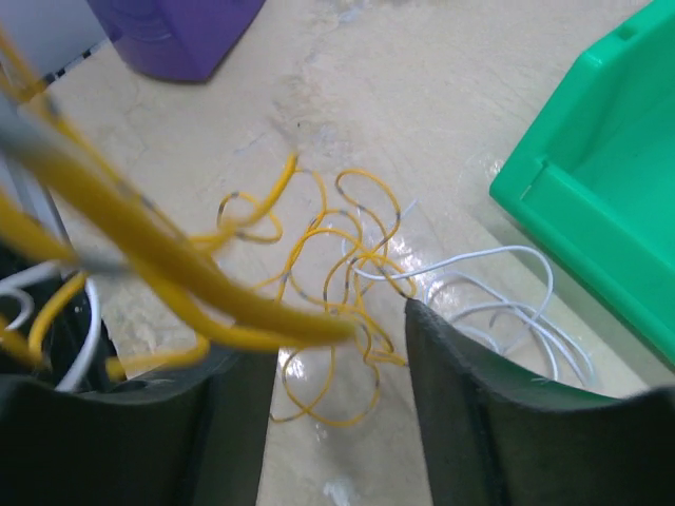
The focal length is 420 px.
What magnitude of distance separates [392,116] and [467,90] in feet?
0.156

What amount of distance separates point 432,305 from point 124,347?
178 mm

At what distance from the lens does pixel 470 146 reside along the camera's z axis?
236 millimetres

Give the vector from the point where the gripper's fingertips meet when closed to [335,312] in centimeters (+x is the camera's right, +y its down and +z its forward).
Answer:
(-0.4, 1.0, 6.9)

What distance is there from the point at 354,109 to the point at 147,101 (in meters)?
0.168

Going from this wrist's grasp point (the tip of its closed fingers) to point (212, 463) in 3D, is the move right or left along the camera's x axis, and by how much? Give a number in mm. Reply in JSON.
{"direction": "left", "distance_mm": 22}

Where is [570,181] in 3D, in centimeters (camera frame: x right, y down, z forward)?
(9.1, -3.2, 16.8)

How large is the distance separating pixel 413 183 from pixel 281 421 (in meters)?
0.145

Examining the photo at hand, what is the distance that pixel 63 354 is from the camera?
0.238m

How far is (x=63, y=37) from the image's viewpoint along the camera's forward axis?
0.390m

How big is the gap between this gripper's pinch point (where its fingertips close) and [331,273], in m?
0.079

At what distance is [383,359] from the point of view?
20.4 centimetres

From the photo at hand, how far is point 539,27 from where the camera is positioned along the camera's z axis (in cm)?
25.6

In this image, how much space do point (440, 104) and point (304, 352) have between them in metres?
0.167

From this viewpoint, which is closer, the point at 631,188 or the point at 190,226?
the point at 631,188

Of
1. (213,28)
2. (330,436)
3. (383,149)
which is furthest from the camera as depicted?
(213,28)

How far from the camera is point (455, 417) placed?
0.263 feet

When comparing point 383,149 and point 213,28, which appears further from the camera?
point 213,28

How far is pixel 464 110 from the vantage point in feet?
0.808

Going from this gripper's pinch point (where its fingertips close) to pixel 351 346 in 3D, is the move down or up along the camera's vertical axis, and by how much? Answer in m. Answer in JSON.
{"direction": "down", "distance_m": 0.026}

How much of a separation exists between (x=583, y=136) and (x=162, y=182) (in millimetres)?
250

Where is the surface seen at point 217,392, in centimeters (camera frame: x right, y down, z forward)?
(-2.3, 2.4, 7.5)

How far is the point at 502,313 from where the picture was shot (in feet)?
0.653

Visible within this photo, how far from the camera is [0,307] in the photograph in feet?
0.719

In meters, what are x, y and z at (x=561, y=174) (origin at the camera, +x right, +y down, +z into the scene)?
(0.089, -0.035, 0.169)

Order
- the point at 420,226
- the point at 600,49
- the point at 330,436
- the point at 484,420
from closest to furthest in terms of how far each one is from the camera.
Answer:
the point at 484,420 < the point at 600,49 < the point at 330,436 < the point at 420,226

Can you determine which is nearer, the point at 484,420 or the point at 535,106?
the point at 484,420
